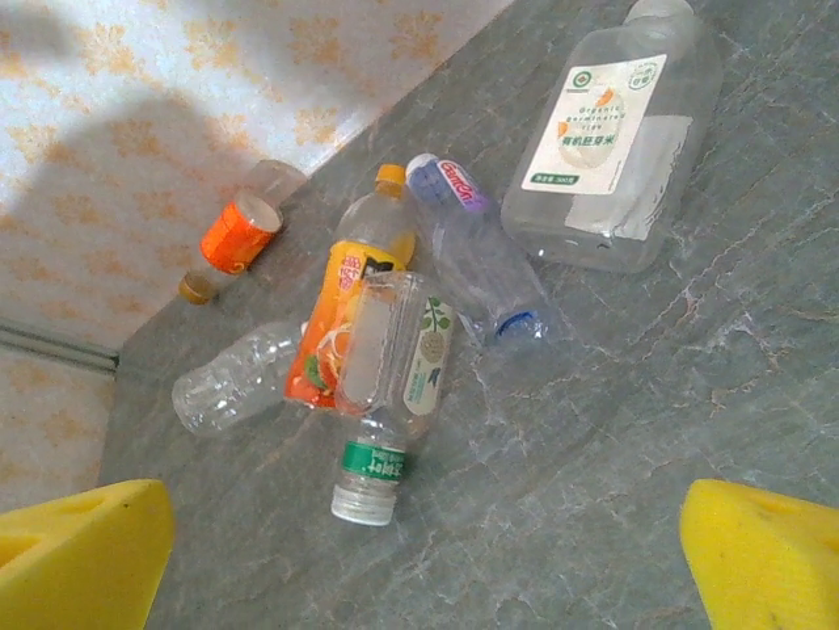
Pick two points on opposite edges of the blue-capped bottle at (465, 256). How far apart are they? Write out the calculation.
Actual span ≈ 5.1 cm
Edge pixels: (437, 272), (507, 235)
Apparent span = √((507 - 437)² + (272 - 235)²) = 79 px
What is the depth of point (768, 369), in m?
0.240
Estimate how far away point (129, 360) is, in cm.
76.0
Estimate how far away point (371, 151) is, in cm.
53.2
